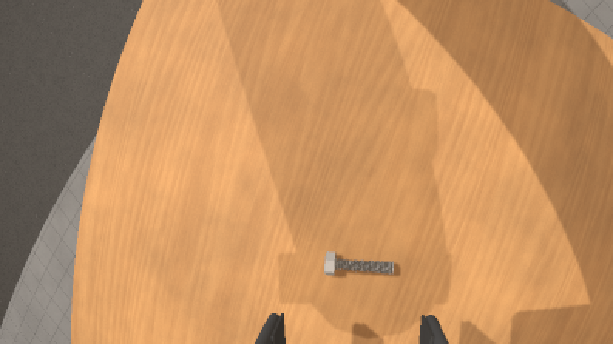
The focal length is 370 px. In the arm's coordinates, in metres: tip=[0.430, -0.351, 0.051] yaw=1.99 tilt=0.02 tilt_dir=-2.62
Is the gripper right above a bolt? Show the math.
Bolt: pixel (355, 266)
Going straight down, the gripper lands at: (352, 289)
Gap right in the image ≈ 0.002 m
Gap up in the image ≈ 0.018 m
Image right, in the arm's axes = (cos(yaw), sin(yaw)) = (cos(1.99), sin(1.99)) = (-0.407, 0.913)
Image up, in the arm's axes = (-sin(yaw), cos(yaw)) = (-0.913, -0.407)
Move = gap right × image right + gap up × image up = 0.002 × (-0.407, 0.913) + 0.018 × (-0.913, -0.407) = (-0.017, -0.005) m
New position = tip + move = (0.430, -0.351) + (-0.017, -0.005) = (0.413, -0.356) m
Length of the move = √((-0.017)² + (-0.005)²) = 0.018 m
Lined up (within 0.02 m)? 0.018 < 0.02, so yes
